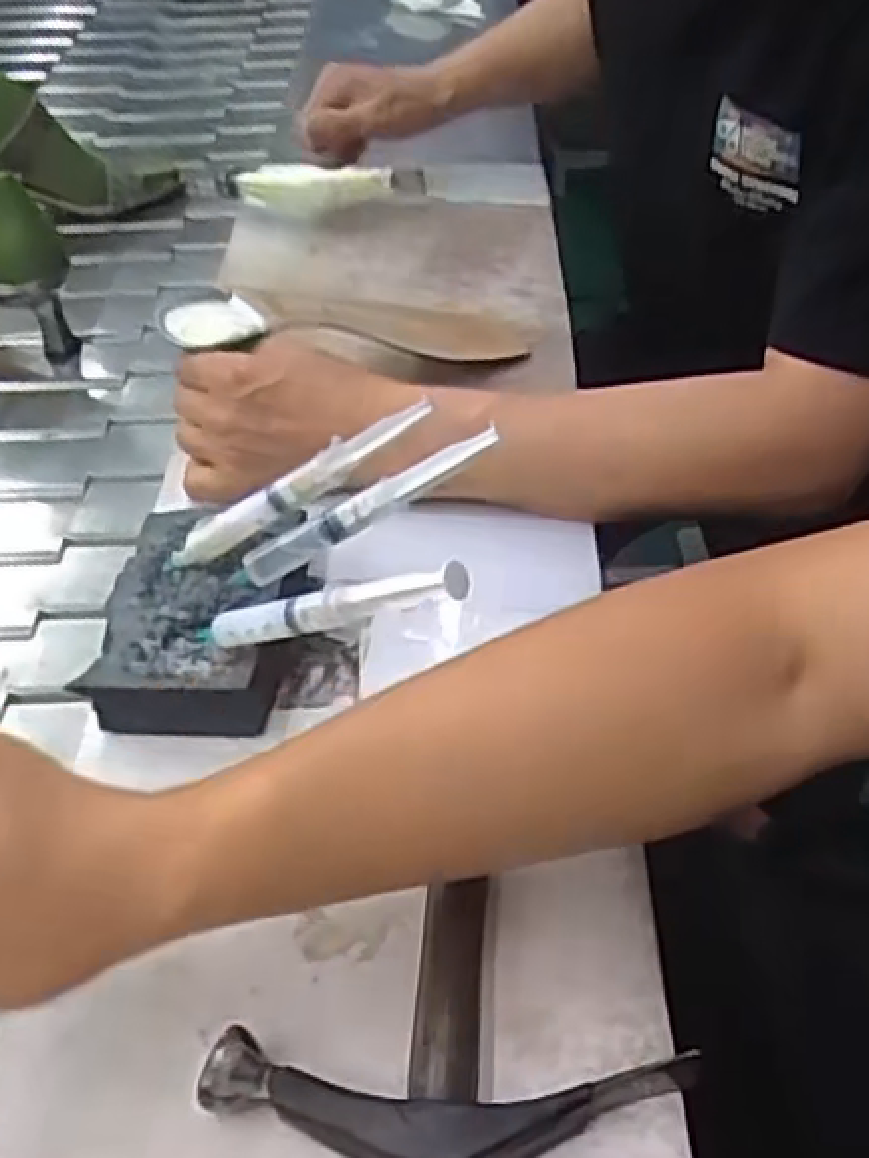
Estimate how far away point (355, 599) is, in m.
0.468
